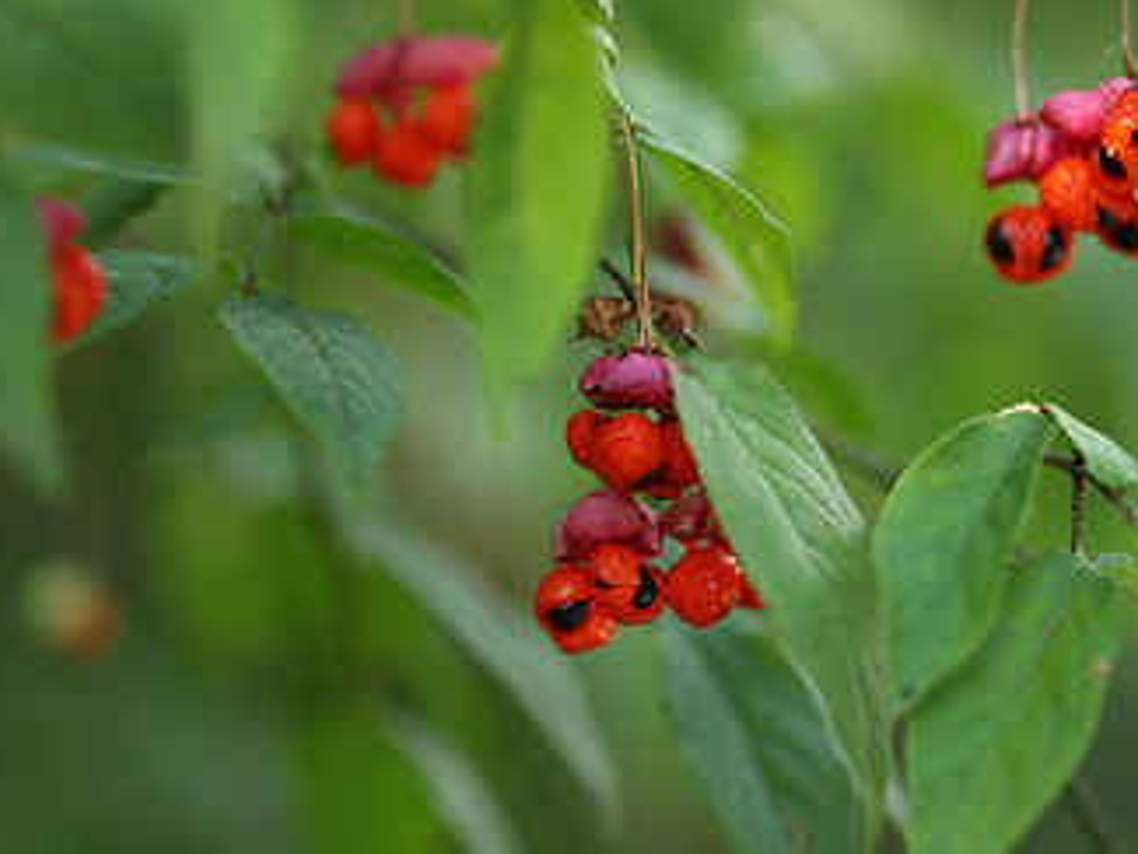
- approx. length of the berry stalk at [639, 246]: 21 mm
- range to the berry cluster hanging at [632, 523]: 260 mm
- the green leaf at [537, 166] observed depth: 220 mm
